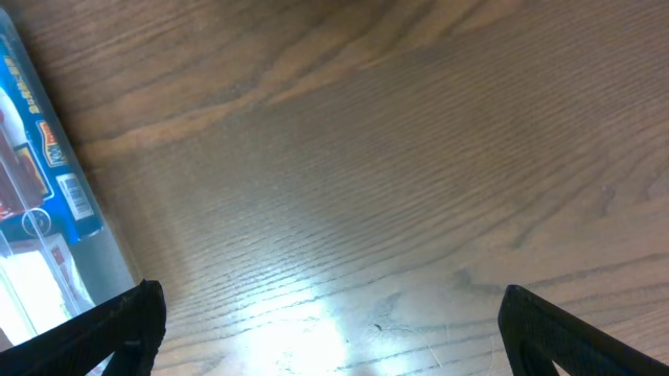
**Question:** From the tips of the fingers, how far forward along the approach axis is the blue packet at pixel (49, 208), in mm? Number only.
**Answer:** 137

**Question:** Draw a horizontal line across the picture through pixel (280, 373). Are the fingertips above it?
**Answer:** yes

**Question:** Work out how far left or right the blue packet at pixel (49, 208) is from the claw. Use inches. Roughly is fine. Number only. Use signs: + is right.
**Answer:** -8

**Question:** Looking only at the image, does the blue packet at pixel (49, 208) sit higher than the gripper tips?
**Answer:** yes

